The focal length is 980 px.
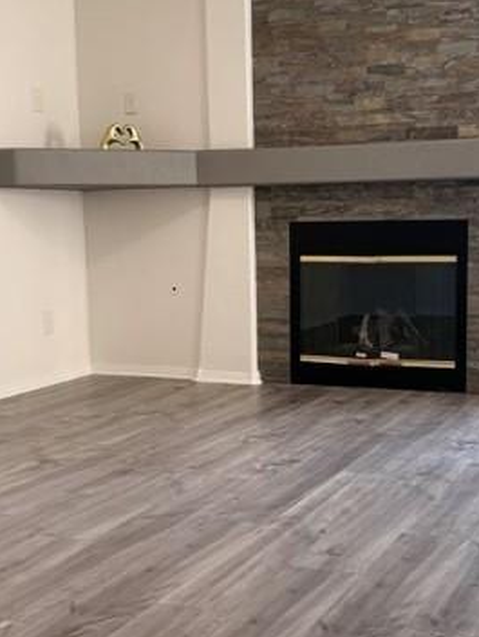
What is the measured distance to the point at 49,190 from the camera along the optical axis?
5.39 meters

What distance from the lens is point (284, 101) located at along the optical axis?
5.10 metres

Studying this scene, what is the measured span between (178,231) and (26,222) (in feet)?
2.66

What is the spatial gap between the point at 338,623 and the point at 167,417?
7.73ft

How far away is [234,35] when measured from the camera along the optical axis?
517cm

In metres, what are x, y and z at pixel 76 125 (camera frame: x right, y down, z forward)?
(-0.92, -1.10, 5.68)

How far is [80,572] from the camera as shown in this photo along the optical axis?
2506 mm

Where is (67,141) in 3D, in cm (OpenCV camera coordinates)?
(-96, -99, 560)

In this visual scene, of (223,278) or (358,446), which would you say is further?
(223,278)

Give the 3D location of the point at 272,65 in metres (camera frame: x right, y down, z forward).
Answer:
(0.17, -1.31, 5.12)

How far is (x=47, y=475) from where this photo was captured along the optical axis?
347 centimetres

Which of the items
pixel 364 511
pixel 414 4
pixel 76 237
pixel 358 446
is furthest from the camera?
pixel 76 237

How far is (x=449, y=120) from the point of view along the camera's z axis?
15.5 feet

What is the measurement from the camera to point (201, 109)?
5.35 m

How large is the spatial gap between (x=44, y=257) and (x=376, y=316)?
71.9 inches

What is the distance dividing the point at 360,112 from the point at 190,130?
984mm

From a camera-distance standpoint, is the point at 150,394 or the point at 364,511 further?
the point at 150,394

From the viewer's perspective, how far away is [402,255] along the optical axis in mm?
4913

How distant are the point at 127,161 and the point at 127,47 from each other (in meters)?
0.84

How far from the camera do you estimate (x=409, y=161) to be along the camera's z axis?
4677 mm

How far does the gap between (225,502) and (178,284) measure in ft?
8.32

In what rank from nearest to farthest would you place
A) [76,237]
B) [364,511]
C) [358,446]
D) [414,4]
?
[364,511]
[358,446]
[414,4]
[76,237]

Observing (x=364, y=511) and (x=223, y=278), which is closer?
(x=364, y=511)
